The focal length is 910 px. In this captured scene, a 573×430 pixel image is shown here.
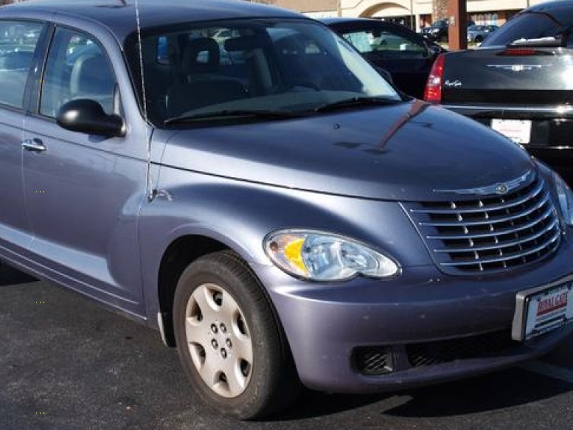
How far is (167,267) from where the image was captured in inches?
155

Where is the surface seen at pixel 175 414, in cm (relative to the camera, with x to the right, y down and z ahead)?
(-47, 84, 385)

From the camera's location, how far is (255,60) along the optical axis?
4569mm

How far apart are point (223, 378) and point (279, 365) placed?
39cm

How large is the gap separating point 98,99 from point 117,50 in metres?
0.26

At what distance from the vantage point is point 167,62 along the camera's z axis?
435 cm

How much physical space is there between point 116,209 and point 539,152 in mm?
3846

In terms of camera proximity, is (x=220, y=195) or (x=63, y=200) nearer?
(x=220, y=195)

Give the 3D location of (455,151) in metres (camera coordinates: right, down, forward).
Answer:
(0.71, -0.27, 3.84)

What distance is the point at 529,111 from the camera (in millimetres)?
6883

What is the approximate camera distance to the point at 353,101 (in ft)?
14.9

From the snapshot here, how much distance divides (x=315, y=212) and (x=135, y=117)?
1116 mm

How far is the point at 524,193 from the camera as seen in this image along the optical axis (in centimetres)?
379

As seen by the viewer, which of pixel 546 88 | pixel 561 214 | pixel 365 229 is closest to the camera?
pixel 365 229

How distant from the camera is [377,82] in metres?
4.97

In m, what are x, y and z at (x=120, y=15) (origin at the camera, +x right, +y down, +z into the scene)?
(-0.83, -1.00, 4.57)

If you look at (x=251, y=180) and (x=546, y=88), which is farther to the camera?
(x=546, y=88)

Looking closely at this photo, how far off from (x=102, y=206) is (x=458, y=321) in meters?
1.78

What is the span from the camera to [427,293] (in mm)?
3346

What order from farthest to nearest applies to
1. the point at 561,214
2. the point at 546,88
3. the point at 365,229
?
1. the point at 546,88
2. the point at 561,214
3. the point at 365,229

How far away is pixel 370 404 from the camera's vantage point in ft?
12.7

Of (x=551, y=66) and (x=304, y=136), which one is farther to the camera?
(x=551, y=66)

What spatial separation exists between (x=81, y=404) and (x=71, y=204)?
101cm
